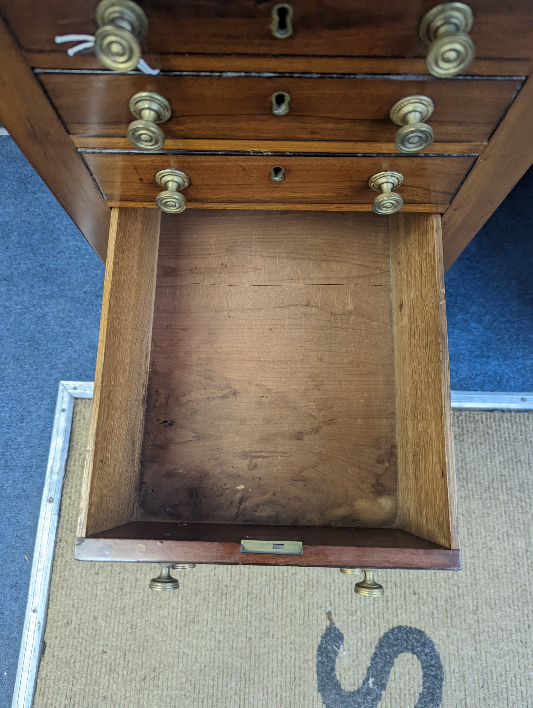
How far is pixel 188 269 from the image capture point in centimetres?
97

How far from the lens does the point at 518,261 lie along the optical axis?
54.4 inches

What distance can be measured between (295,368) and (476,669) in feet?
2.92

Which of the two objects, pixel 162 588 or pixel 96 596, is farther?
pixel 96 596

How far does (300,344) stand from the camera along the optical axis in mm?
942

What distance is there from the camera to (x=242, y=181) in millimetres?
706

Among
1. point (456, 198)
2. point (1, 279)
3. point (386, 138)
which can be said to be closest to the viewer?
point (386, 138)

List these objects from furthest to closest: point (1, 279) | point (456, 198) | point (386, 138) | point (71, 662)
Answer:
1. point (1, 279)
2. point (71, 662)
3. point (456, 198)
4. point (386, 138)

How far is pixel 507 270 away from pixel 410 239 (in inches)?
26.7

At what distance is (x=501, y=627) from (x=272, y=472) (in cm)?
78

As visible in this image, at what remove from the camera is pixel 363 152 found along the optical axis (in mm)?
634

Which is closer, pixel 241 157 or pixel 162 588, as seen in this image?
pixel 241 157

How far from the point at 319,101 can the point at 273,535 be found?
594 millimetres

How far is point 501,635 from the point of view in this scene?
3.79 feet

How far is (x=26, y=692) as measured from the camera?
45.0 inches

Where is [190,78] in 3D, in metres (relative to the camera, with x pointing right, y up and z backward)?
(-0.09, 0.31, -0.53)

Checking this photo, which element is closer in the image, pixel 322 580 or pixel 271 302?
pixel 271 302

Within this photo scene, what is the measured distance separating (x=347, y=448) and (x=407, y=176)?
49 cm

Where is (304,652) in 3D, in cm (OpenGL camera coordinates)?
(9, -74, -116)

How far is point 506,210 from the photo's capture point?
1.41 metres

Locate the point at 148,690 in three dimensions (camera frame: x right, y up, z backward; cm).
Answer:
(-28, -81, -112)

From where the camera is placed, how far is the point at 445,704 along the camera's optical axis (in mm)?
1118

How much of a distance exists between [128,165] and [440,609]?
1216 millimetres
